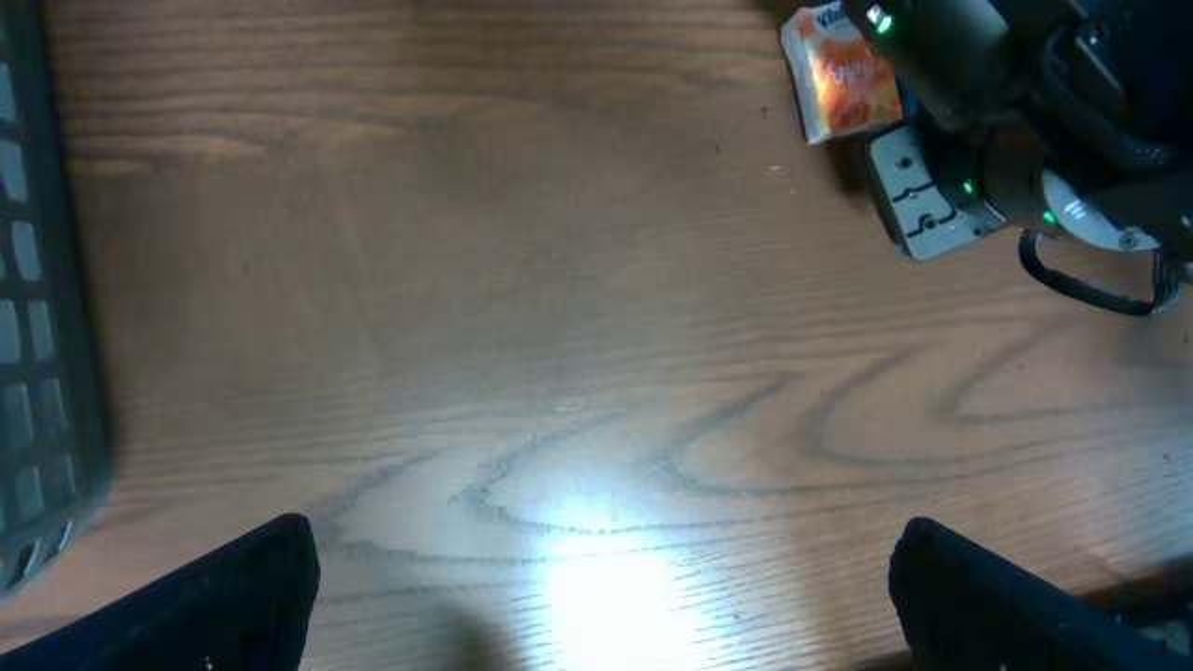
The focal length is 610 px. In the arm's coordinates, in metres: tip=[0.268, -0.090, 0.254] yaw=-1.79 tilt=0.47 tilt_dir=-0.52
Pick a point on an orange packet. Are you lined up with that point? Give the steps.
Orange packet: at (847, 92)
Going straight down, the gripper lands at: (530, 389)
Error right in the image ~ 0.177 m
Error up in the image ~ 0.173 m
Image right, in the arm's axes = (cos(yaw), sin(yaw)) = (cos(-1.79), sin(-1.79)) = (-0.217, -0.976)
Image up, in the arm's axes = (-sin(yaw), cos(yaw)) = (0.976, -0.217)
Move = error right * image right + error up * image up = 0.177 * (-0.217, -0.976) + 0.173 * (0.976, -0.217) = (0.130, -0.210) m
Goal = tip + move = (0.268, -0.090) + (0.130, -0.210) = (0.398, -0.300) m
Distance to move = sqrt(0.130**2 + (-0.210)**2) = 0.247 m
Lined up (within 0.02 m)? 0.247 >= 0.02, so no
